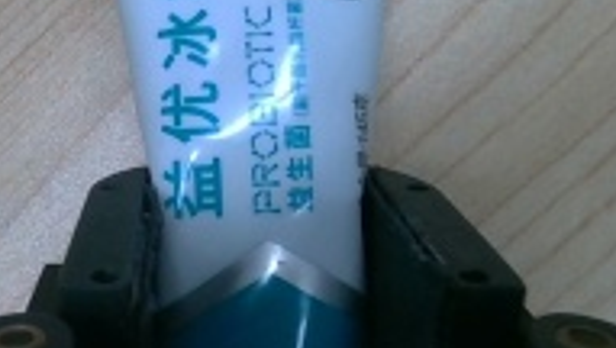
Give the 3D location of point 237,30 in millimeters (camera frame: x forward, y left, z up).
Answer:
(86, 9, 18)

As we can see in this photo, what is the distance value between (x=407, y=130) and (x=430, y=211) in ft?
0.10

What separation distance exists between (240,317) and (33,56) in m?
0.06

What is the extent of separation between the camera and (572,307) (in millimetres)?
116

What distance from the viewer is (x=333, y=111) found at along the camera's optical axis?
88 millimetres

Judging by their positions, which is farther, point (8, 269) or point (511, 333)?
point (8, 269)

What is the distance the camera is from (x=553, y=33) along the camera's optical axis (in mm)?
115

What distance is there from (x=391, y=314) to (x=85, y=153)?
0.06 m

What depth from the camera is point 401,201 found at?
88 millimetres

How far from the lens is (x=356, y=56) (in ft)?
0.29

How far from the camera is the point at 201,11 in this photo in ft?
0.28

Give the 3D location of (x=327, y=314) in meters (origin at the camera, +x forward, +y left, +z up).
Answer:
(0.086, -0.002, -0.017)

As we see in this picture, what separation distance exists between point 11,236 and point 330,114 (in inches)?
2.38

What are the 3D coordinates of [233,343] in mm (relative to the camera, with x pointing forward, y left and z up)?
(83, 9, -20)

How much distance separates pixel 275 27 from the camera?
86mm

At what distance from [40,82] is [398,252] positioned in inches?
2.62

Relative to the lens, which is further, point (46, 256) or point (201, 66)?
point (46, 256)

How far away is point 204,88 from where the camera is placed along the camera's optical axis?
8.6 cm

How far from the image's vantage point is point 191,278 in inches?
3.38

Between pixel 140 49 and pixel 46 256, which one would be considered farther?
pixel 46 256

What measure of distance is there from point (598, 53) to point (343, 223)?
0.175 feet
